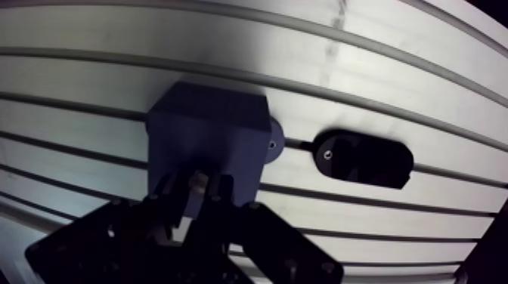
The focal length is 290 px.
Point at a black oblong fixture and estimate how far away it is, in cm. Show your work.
Position in the image: (360, 158)
Endpoints: (357, 182), (366, 134)
Span in the image = sqrt((366 - 357)**2 + (182 - 134)**2) = 49 px
Real span ~ 4.3 cm
Depth = focal length * real span / span in the image = 290 * 4.3 / 49 = 25.4 cm
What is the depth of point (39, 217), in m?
0.307
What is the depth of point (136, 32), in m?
0.206
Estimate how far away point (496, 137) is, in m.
0.244
